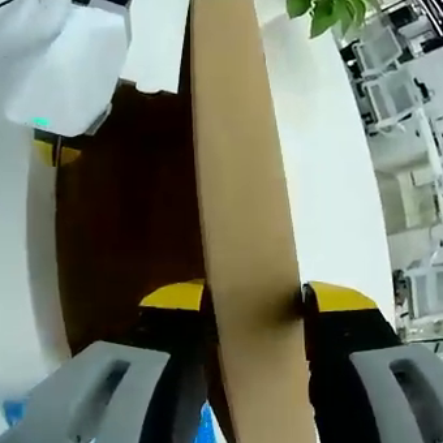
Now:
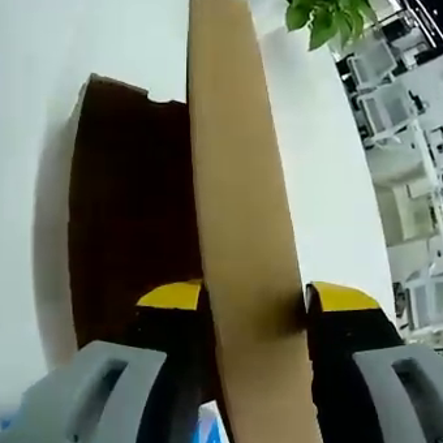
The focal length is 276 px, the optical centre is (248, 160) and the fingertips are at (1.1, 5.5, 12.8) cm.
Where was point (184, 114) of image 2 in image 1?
[183, 108]
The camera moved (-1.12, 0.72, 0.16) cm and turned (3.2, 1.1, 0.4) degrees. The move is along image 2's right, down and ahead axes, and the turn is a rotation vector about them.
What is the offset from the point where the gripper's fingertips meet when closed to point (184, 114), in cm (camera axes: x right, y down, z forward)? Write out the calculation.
Same point in image 1: (183, 108)
Lens distortion: too large to triangulate
Depth: about 27.2 cm
Right of the camera: about -6.5 cm
Down from the camera: about -4.7 cm
Offset = (right, down, depth) - fingertips = (-6.5, -4.7, 27.2) - (1.1, 5.5, 12.8) = (-7.6, -10.2, 14.4) cm
Would the fingertips close on that exact spot? no
